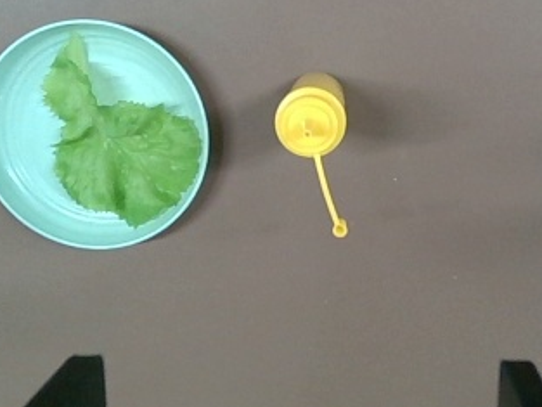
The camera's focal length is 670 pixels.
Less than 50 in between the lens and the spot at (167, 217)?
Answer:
yes
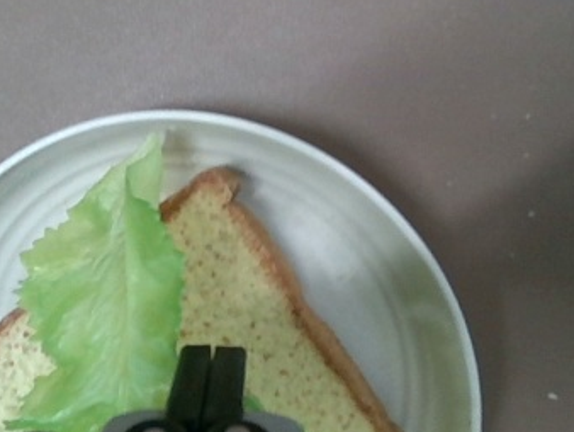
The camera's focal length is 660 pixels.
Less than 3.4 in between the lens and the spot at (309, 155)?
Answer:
no
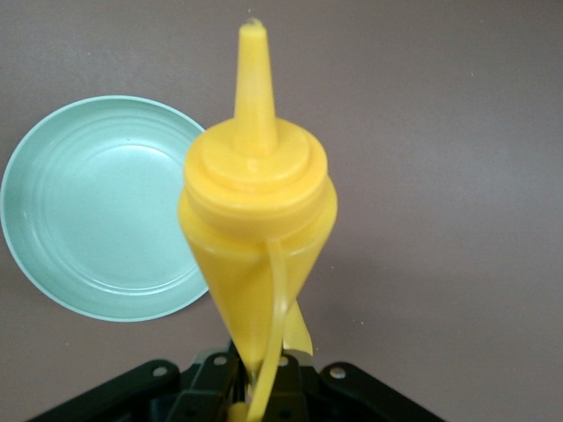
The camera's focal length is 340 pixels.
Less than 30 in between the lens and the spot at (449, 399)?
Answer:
yes
